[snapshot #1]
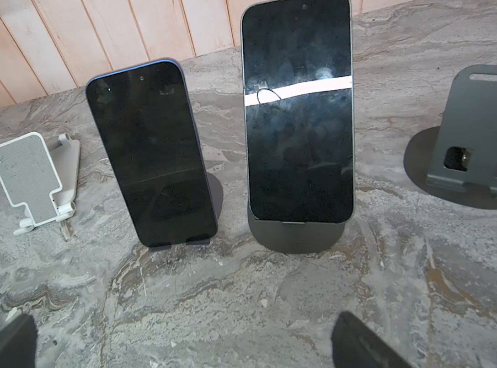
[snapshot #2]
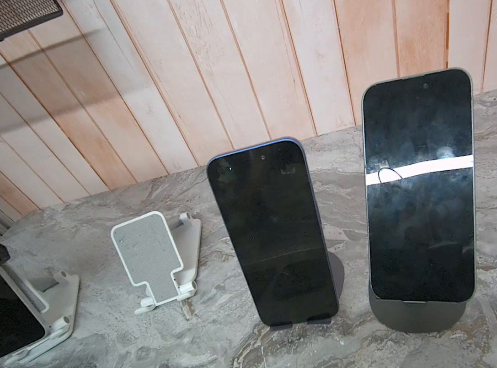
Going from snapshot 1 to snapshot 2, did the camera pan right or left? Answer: left
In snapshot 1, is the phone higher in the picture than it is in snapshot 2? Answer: yes
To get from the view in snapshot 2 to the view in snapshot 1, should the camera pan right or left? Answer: right
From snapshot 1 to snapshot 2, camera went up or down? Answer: up
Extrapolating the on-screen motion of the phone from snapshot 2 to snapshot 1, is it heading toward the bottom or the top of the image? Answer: the top
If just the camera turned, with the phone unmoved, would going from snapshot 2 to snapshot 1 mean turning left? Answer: no
